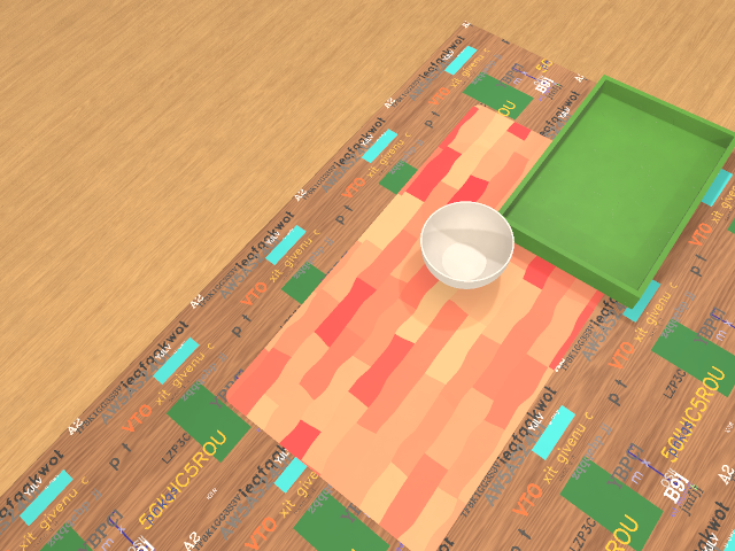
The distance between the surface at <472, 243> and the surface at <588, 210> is 17 centimetres.
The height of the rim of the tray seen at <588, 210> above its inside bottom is 3 centimetres.
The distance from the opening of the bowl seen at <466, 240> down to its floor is 6 centimetres.
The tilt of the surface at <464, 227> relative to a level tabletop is 49 deg.
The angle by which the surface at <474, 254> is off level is 0 deg.
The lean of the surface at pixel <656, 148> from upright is 90 deg.
